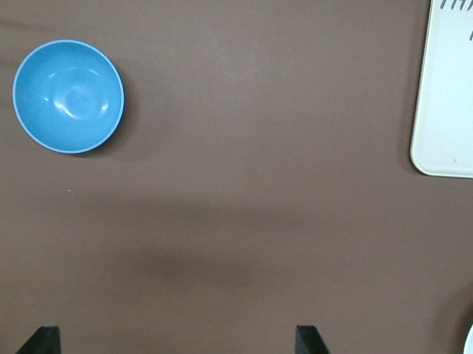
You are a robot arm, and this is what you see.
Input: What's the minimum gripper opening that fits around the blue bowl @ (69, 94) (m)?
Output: Maybe 0.134 m.
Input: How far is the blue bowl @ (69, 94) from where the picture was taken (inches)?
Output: The camera is 20.1 in from the blue bowl @ (69, 94).
